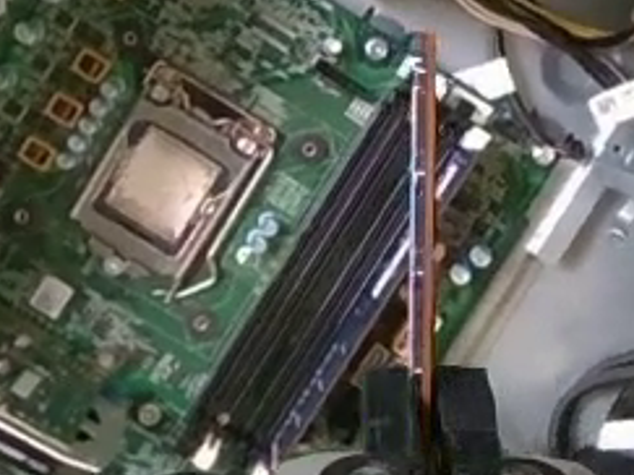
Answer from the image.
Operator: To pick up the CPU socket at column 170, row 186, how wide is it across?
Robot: About 0.05 m
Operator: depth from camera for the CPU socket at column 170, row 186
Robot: About 0.37 m
